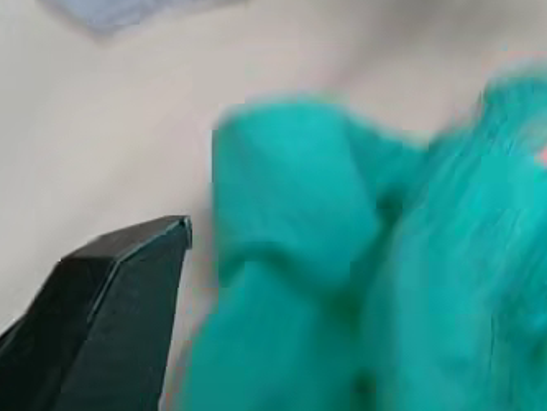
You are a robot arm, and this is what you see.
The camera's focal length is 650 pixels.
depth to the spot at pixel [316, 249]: 5.7 inches
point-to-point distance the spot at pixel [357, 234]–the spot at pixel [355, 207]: 0.3 inches
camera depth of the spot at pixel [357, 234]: 5.7 inches
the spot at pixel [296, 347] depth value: 5.3 inches
